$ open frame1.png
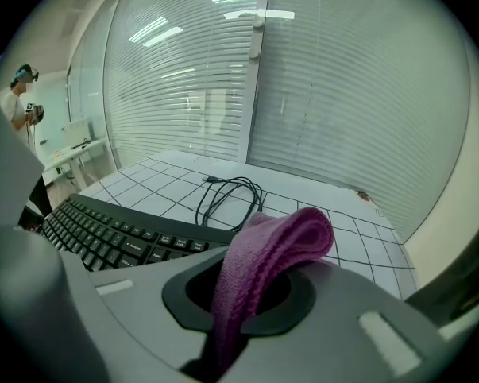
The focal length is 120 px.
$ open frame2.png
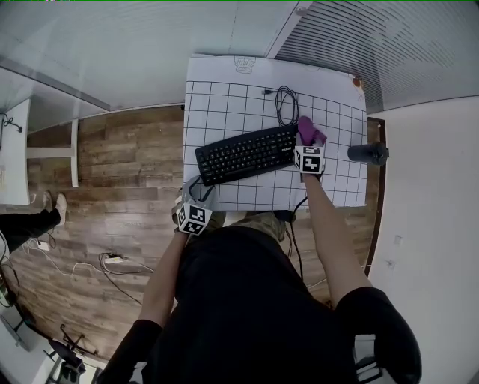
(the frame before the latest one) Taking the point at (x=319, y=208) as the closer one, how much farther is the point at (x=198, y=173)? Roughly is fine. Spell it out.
Three inches
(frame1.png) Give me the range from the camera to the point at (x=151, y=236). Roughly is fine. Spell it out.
Five inches
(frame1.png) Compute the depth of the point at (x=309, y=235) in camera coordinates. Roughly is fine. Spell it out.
Three inches
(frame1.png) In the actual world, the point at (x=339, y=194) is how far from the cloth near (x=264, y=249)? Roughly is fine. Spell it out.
Fourteen inches
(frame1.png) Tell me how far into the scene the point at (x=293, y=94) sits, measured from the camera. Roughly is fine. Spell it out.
Eleven inches
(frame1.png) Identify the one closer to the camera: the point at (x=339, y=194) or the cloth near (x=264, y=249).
The cloth near (x=264, y=249)
